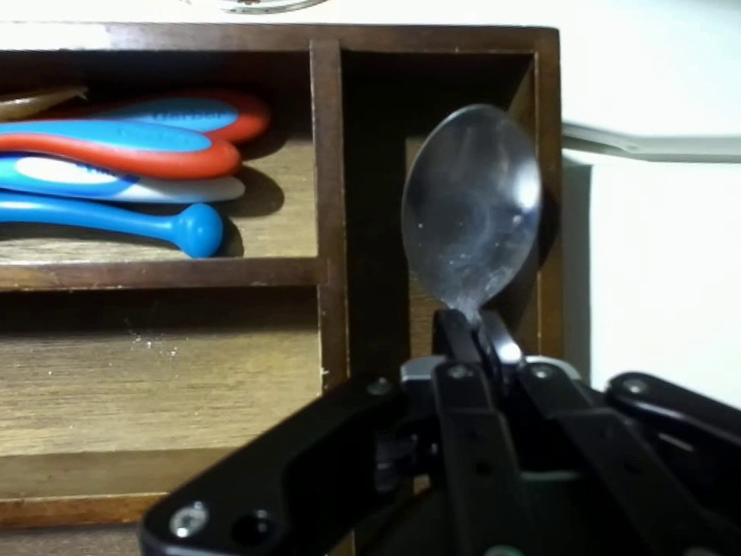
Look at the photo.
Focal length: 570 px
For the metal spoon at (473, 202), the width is 0.051 m.
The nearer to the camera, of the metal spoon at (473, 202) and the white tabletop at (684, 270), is the metal spoon.
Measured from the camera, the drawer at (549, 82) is 0.177 m away.
